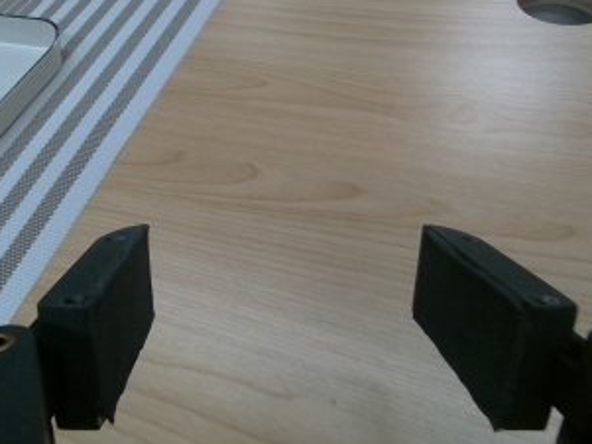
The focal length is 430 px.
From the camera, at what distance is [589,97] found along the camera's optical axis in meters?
0.220

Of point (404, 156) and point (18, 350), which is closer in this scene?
point (18, 350)

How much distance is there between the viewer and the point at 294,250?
18.2cm

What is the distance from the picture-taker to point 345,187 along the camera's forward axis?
199 mm

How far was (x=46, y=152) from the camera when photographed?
225mm

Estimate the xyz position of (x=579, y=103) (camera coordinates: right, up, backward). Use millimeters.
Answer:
(133, 56, -218)

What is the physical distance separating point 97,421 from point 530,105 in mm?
229

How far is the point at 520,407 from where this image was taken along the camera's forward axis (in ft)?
0.248

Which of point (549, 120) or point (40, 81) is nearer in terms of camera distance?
point (549, 120)

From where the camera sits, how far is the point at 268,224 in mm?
190

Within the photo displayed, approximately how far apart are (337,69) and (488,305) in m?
0.195

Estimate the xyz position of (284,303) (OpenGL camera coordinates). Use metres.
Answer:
(-0.005, -0.032, -0.169)

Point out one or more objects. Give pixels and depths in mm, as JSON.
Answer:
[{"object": "mat", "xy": [32, 171], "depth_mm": 218}]

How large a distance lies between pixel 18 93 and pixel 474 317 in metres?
0.265

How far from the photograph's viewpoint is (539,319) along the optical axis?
0.071 m

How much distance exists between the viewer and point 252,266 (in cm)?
17.9
